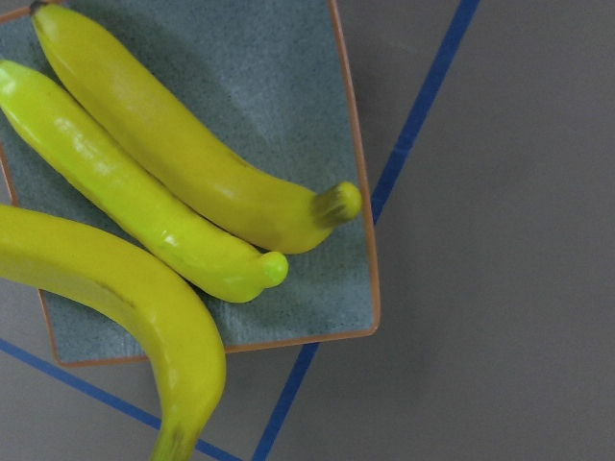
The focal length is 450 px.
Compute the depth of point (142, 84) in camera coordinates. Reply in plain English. The distance between the lens and point (142, 84) is 0.234 m.
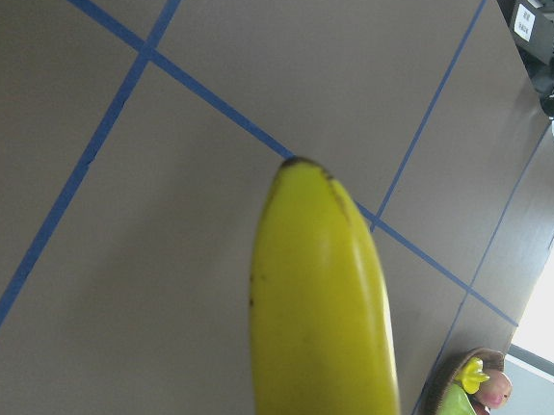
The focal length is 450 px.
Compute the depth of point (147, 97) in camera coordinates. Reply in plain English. The distance between the lens and point (147, 97) is 0.375 m.
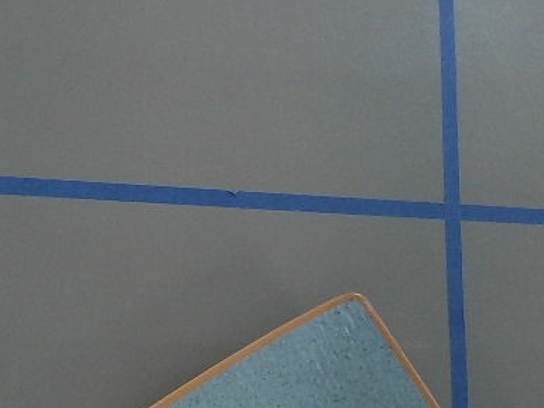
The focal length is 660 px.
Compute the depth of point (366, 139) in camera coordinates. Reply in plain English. The distance between the lens and point (366, 139) is 0.403 m.
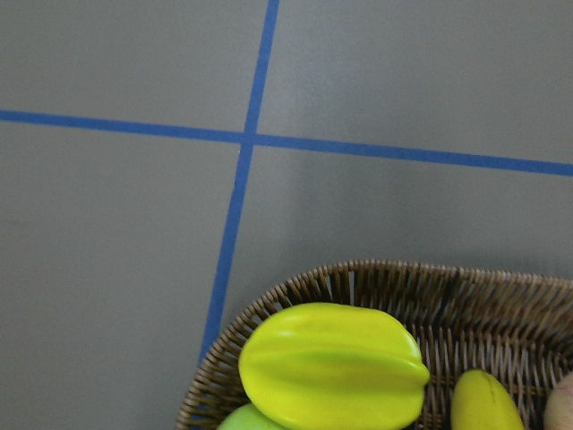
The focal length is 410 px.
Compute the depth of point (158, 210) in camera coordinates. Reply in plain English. The distance between the lens and point (158, 210) is 0.311 m.
